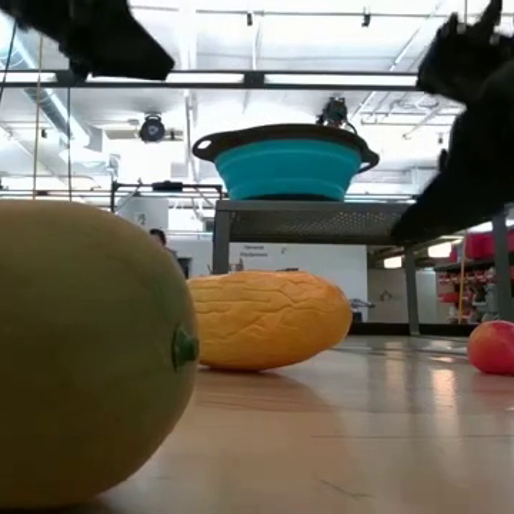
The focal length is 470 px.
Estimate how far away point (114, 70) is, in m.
0.466
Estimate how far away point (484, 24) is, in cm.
26.3
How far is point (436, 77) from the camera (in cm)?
30.6
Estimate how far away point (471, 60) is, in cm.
27.6
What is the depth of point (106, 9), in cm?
39.7
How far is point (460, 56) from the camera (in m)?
0.278
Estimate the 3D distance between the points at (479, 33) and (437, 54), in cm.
2.7
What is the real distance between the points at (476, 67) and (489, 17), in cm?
2.8
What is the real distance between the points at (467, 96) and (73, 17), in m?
0.293
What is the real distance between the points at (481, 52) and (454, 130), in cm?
4.6
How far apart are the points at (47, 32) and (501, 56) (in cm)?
35.9
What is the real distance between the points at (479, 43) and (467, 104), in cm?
6.5
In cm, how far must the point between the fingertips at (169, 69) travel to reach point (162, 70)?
1.4
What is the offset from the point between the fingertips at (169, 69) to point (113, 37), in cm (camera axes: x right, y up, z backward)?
-4.7, 1.0, 4.4
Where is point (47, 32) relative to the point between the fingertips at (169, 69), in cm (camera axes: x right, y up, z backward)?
-10.8, 1.9, 3.7
